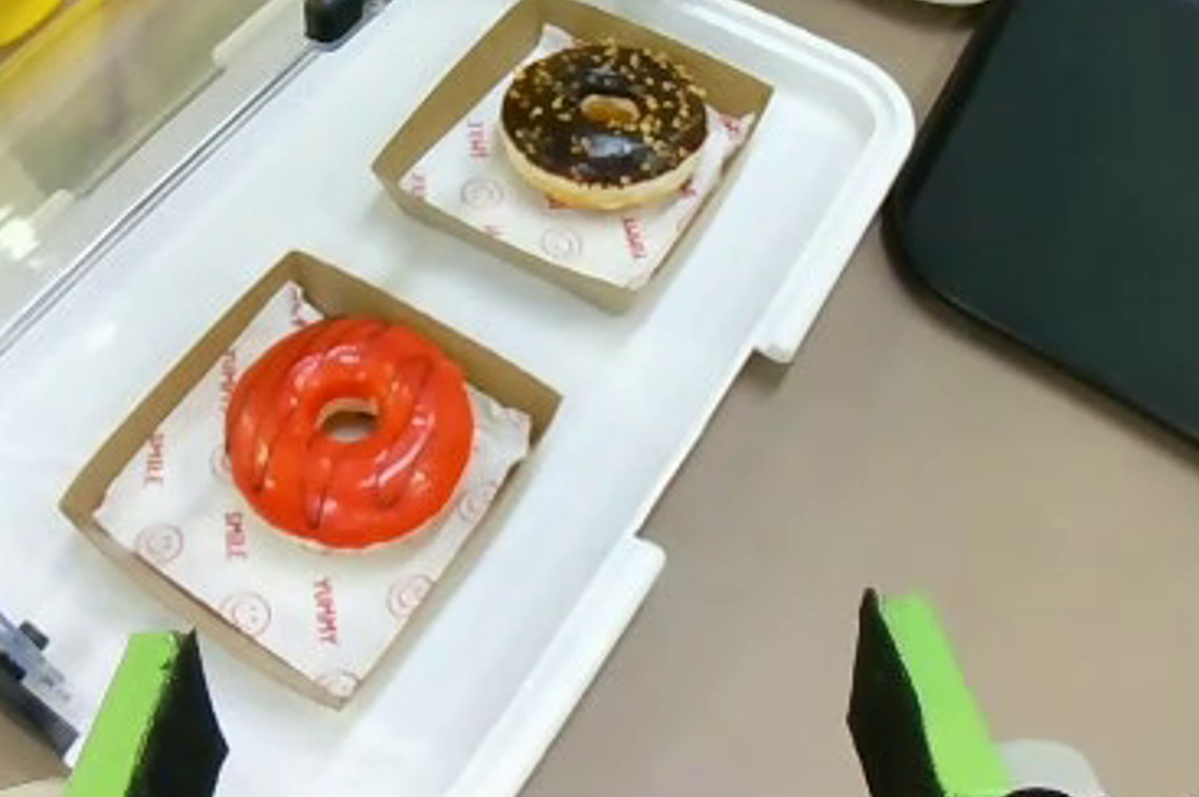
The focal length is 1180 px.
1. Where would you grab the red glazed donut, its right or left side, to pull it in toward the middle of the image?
right
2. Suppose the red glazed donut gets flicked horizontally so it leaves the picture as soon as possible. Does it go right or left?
left
